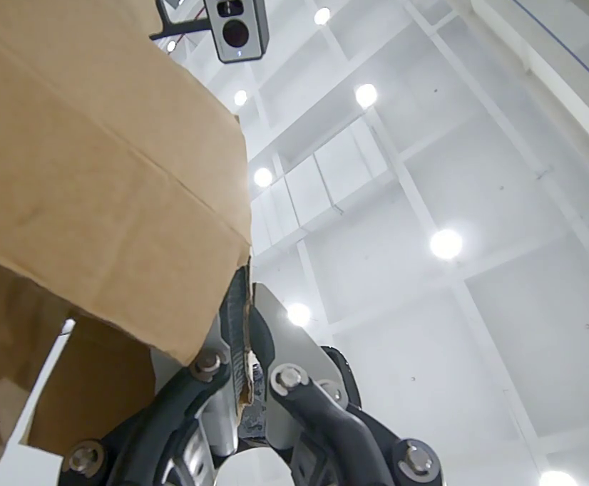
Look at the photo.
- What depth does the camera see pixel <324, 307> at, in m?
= 5.727
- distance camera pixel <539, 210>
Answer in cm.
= 473.8
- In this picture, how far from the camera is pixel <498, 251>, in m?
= 4.820
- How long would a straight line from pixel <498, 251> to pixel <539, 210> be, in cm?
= 69.4
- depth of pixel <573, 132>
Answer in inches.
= 186.6
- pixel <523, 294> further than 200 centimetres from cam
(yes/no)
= Yes.
